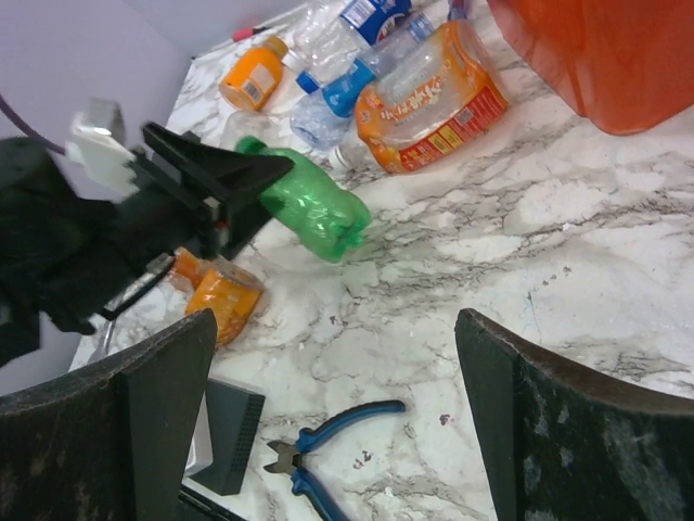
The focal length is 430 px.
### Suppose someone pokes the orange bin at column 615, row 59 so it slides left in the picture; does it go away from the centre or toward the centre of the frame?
Toward the centre.

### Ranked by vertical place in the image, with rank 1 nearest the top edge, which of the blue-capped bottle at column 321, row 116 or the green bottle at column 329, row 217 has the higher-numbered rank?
The green bottle.

